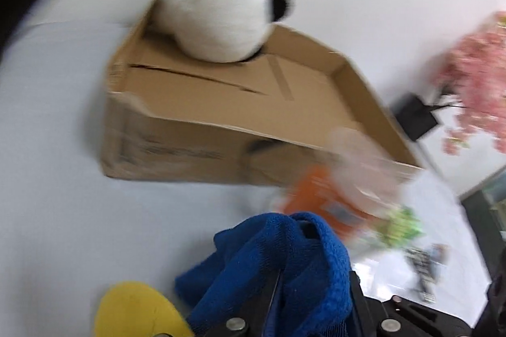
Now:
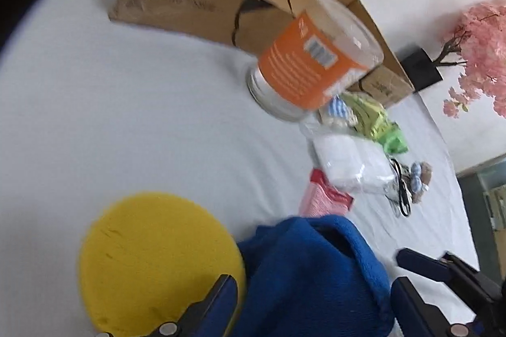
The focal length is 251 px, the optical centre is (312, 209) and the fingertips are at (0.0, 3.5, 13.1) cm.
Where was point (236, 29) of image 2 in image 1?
[245, 170]
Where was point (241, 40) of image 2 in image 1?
[252, 177]
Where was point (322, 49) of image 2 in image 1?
[344, 211]
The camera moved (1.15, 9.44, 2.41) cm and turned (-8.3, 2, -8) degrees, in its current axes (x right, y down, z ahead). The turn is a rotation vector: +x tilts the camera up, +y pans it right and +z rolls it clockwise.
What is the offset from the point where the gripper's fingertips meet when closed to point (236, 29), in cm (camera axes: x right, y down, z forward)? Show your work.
In image 1: (245, 170)
Lens distortion: too large to triangulate
Estimated depth ≈ 18.1 cm
Right of the camera ≈ -7.0 cm
Down from the camera ≈ -16.8 cm
Offset = (right, down, depth) − fingertips = (-7.0, -16.8, 18.1) − (0.0, 3.5, 13.1) = (-7.0, -20.3, 5.0) cm
If I closed now, would that point be between the fingertips? no
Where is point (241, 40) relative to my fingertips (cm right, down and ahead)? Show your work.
In image 1: (252, 177)
Lens distortion: too large to triangulate
Estimated depth ≈ 19.6 cm
Right of the camera ≈ -6.9 cm
Down from the camera ≈ -16.5 cm
Offset = (right, down, depth) − fingertips = (-6.9, -16.5, 19.6) − (0.0, 3.5, 13.1) = (-6.9, -20.0, 6.5) cm
If I closed now, would that point be between the fingertips? no
